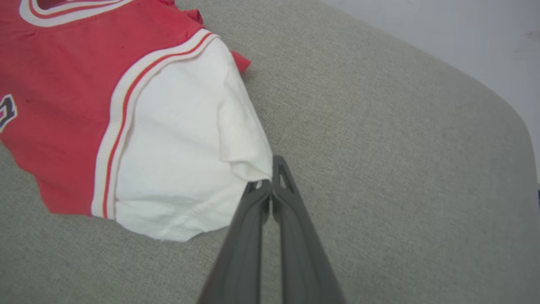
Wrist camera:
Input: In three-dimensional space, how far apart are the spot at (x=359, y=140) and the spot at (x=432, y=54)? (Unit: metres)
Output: 0.407 m
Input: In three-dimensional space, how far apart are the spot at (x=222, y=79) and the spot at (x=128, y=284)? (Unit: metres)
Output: 0.161 m
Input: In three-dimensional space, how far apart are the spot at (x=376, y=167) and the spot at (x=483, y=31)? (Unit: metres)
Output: 0.419 m
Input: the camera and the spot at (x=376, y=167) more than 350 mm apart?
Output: no
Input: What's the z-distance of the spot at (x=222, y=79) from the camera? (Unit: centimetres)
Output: 13.7 cm
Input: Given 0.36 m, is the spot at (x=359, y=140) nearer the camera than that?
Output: yes
